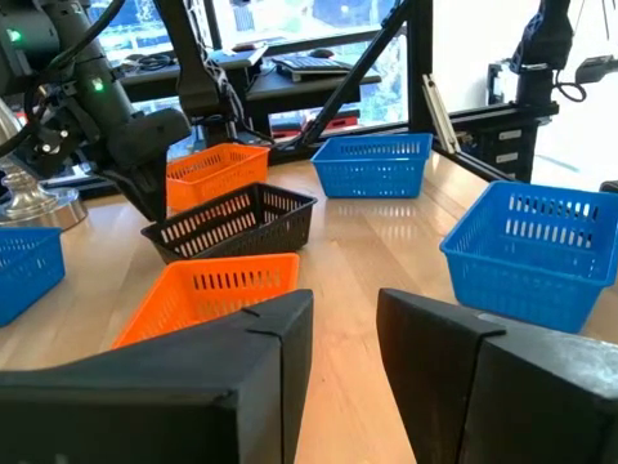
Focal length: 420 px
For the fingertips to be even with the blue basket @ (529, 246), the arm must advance 0.293 metres.
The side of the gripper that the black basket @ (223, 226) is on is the left.
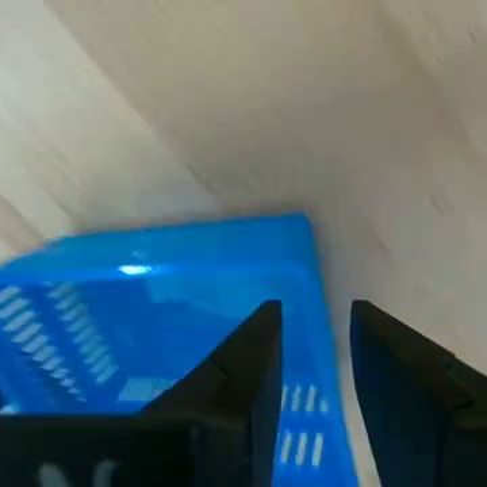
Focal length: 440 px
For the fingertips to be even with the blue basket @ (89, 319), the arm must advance 0.094 metres.
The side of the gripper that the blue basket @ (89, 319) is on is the left.
